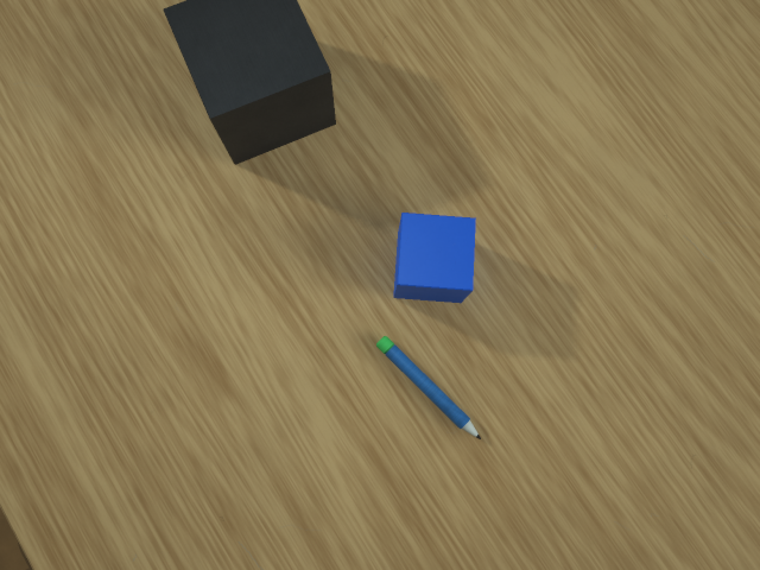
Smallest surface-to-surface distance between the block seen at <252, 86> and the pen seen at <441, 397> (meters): 0.144 m
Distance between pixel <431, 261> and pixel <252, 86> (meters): 0.142 m
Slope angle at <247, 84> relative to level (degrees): 0 degrees
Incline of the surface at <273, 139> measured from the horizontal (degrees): 90 degrees
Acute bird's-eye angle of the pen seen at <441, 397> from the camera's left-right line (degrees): 45 degrees
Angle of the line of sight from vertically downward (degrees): 11 degrees
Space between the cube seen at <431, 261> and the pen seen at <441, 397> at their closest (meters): 0.025 m
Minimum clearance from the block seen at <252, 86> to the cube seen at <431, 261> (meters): 0.086 m
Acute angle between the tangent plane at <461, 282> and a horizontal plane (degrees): 1 degree
